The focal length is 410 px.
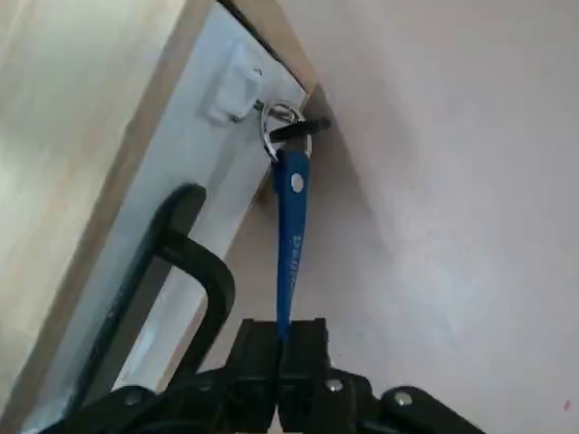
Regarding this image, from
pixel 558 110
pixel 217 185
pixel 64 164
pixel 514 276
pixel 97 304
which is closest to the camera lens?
pixel 64 164

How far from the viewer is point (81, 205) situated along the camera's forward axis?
96 millimetres

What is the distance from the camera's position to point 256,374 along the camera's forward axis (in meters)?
0.111

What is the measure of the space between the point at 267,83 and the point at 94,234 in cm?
9.2

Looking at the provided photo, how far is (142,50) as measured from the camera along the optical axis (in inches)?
3.45

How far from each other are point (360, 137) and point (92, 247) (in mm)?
214

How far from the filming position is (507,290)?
11.10 inches

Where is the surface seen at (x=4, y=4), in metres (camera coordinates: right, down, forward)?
(-0.062, -0.046, 0.091)

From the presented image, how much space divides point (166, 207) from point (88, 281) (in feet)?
0.114

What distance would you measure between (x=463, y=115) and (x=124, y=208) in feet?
0.773

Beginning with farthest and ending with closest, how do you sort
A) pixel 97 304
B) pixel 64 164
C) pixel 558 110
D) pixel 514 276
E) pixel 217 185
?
1. pixel 514 276
2. pixel 558 110
3. pixel 217 185
4. pixel 97 304
5. pixel 64 164

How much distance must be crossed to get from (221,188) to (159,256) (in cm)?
5.6

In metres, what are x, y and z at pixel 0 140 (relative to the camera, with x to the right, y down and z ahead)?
(-0.067, -0.018, 0.096)

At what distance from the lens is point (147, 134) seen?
0.098 meters

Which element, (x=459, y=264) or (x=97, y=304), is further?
(x=459, y=264)

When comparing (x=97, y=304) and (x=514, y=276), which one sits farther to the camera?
(x=514, y=276)

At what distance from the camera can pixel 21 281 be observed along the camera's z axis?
0.102 meters

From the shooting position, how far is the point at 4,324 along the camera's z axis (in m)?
0.105

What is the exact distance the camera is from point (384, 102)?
0.275 m

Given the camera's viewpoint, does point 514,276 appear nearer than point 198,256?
No

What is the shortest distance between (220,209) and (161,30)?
130 millimetres

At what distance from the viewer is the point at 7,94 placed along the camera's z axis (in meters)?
0.094

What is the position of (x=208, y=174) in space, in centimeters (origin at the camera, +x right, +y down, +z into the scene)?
(-3.1, -1.6, 15.8)
